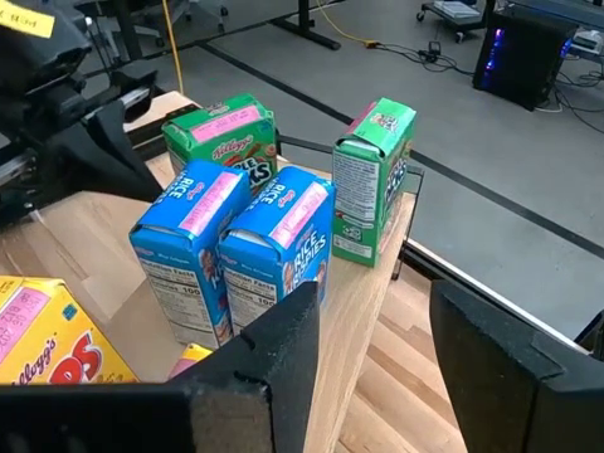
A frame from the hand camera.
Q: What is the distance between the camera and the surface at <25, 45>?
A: about 26.7 centimeters
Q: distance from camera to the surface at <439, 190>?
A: about 192.6 centimeters
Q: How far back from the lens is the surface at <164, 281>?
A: about 25.3 centimeters
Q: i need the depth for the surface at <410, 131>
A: about 32.4 centimeters
